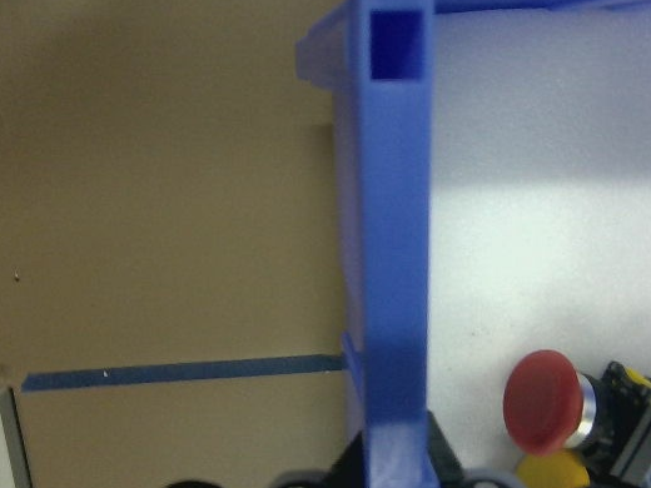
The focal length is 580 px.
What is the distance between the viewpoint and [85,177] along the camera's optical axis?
28.3cm

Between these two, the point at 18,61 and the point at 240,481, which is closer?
the point at 18,61

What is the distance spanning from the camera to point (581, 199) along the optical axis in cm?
27.5

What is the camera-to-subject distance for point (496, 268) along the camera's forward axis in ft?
0.93

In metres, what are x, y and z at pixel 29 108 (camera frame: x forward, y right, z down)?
(0.275, -0.137, -0.063)

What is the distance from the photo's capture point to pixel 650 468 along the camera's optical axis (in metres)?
0.26

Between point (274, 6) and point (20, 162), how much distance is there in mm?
140

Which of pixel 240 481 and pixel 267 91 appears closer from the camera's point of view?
pixel 267 91

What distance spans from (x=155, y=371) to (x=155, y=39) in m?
0.17

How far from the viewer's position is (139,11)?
10.53 inches

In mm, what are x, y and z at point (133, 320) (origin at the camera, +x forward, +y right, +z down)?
(300, -97, 39)

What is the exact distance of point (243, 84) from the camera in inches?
10.88

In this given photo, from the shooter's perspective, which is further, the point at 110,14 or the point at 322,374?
the point at 322,374

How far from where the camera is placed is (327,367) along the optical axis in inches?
12.15

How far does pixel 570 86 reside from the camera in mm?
259

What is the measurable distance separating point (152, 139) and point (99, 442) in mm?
163

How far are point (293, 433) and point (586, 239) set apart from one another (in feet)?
0.60

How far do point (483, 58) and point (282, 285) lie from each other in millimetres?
147

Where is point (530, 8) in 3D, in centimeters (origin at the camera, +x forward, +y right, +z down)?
(24.7, 8.9, -10.3)

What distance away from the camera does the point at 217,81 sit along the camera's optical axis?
0.28 m

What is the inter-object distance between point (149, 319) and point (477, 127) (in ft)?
0.62
